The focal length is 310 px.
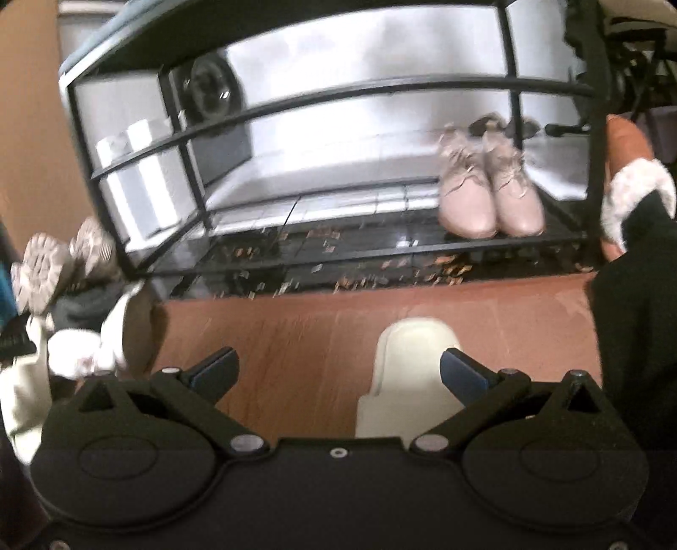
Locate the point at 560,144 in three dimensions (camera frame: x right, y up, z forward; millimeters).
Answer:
(956, 577, 1032)

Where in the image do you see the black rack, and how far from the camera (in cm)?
[338,257], 41.3 cm

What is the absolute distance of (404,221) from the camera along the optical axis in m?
0.586

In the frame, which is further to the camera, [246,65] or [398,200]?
[246,65]

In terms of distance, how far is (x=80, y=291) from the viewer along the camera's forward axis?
33.9cm

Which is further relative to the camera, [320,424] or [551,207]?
[551,207]

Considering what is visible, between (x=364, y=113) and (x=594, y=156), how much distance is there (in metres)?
1.449

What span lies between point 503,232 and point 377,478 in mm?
420

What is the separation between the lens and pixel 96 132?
699 millimetres

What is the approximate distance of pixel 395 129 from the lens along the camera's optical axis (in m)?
1.538

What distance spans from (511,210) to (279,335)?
350 mm

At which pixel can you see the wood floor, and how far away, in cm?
(296, 339), 36.5 cm

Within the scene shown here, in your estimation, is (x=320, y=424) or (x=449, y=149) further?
(x=449, y=149)

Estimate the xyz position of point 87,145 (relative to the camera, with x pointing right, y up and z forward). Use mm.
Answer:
(-424, 221, 368)

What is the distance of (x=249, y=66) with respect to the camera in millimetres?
1431

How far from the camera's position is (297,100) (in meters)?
0.312

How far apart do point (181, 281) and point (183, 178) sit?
501 mm

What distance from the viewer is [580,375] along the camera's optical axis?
0.229ft

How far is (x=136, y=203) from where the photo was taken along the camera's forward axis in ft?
2.555
